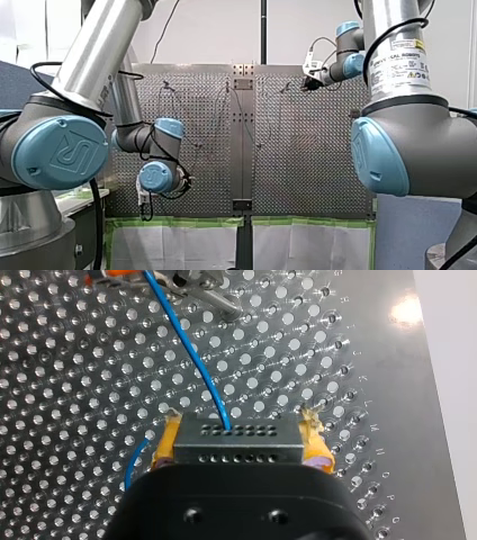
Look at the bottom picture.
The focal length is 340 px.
| the perforated table located at column 67, row 381 z-depth (centimetres) | 30.3 |
| sensor-to-surface at column 161, row 418 distance (centimetres) | 30.0 |
| the surface at column 105, row 472 depth (from camera) (centimetres) | 31.6 |
| the surface at column 411, row 434 depth from viewpoint (centimetres) | 28.8 |
| the surface at column 384, row 314 camera distance (centimetres) | 27.4 |
| estimated depth of the surface at column 80, row 335 (centimetres) | 29.3 |
| sensor-to-surface at column 415, row 437 distance (centimetres) | 28.8 |
| direct distance the surface at column 341, row 332–the surface at column 105, row 472 (centimetres) | 24.4 |
